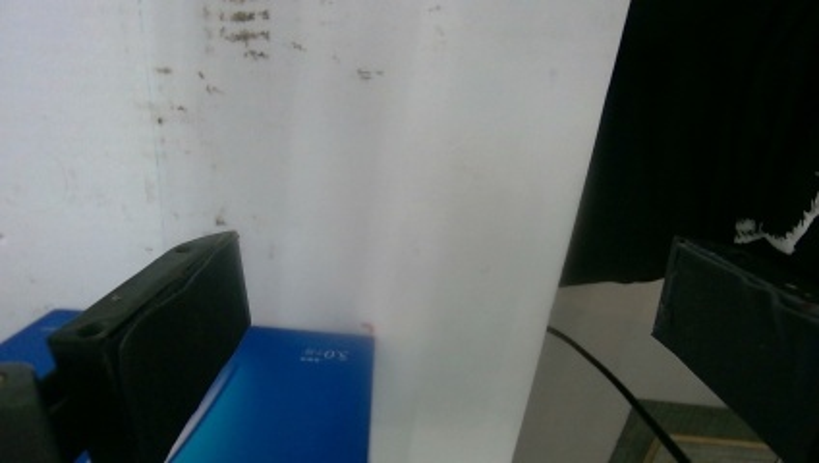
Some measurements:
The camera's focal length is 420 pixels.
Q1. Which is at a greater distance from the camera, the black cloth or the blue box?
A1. black cloth

